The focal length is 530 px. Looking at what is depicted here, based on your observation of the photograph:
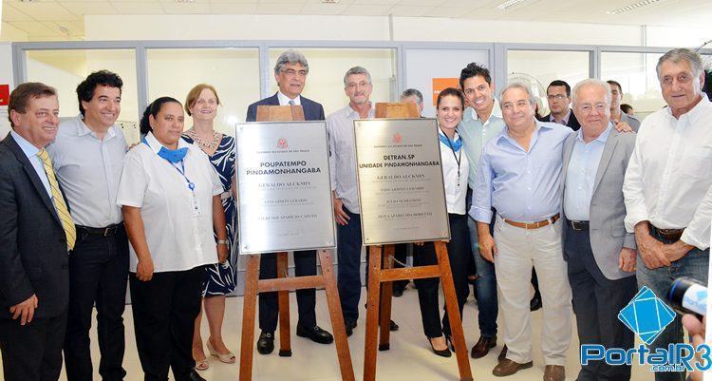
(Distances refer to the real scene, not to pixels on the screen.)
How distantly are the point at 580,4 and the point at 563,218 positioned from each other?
775cm

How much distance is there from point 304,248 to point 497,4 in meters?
7.51

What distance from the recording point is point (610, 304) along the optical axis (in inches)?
101

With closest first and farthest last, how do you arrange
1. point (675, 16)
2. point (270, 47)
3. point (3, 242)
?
point (3, 242), point (270, 47), point (675, 16)

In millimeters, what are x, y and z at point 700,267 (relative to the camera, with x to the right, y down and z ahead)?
(1440, 322, 2203)

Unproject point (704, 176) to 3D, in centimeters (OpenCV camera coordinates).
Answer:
(142, -6, 214)

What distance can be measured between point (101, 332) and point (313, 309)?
4.81ft

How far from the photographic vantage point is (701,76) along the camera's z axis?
226 cm

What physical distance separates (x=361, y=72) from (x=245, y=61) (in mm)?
2357

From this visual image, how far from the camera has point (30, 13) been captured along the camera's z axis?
8.82 meters

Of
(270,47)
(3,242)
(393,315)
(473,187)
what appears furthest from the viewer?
(270,47)

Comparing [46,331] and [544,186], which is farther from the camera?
[544,186]

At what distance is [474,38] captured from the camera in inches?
393

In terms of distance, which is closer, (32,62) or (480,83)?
(480,83)

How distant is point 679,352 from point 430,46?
3.83 metres

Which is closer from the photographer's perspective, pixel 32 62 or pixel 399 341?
pixel 399 341

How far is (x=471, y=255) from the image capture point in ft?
11.7

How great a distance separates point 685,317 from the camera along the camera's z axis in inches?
33.8

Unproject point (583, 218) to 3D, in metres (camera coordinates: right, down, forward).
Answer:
(1.13, 0.14, 2.62)

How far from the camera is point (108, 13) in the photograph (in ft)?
28.1

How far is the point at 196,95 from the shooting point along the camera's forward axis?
327cm

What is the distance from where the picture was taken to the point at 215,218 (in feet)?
9.85

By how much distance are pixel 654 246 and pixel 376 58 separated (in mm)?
4211
